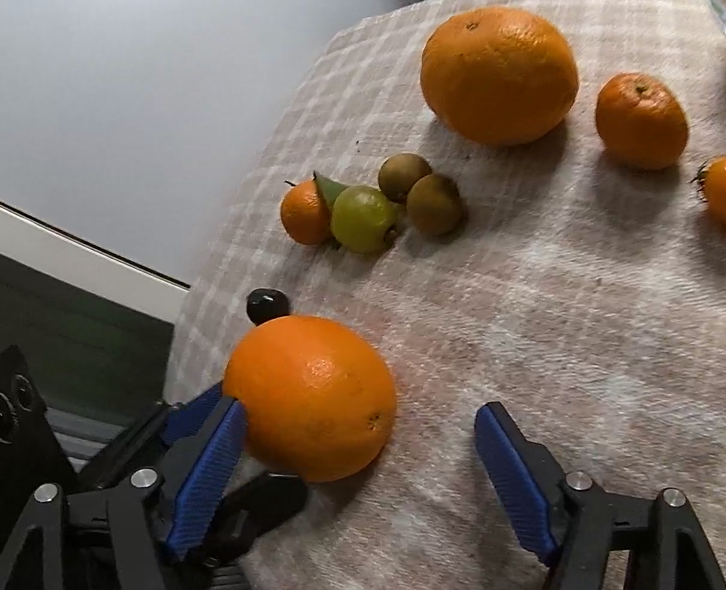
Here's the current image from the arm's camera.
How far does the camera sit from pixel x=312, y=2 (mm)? It's 353 millimetres away.
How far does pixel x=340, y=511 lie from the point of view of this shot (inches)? The depth is 5.9 inches.
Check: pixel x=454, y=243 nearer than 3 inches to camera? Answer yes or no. No.
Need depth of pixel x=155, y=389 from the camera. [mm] That's 401 millimetres.
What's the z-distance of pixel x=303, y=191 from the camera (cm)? Estimated at 21.2 centimetres.
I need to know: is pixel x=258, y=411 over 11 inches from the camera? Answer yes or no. No.
